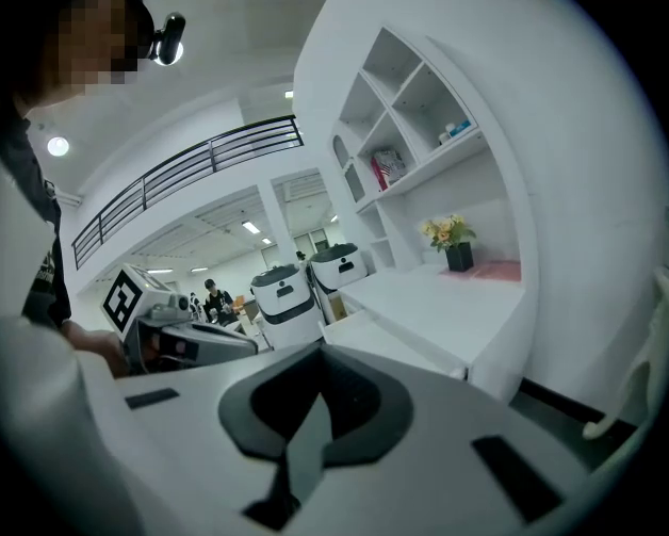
Does the camera see the point at (235, 324) from a shorter distance than the point at (234, 392)?
no
Does the camera see the point at (306, 310) from a shorter distance than the point at (459, 173)?
no
Does the camera see the point at (344, 127) from a shorter distance than the point at (349, 228)?
yes
If I'm looking through this camera, how far away is the point at (280, 370) in centimeters? Answer in a sentence.
I'd estimate 7.2 centimetres.
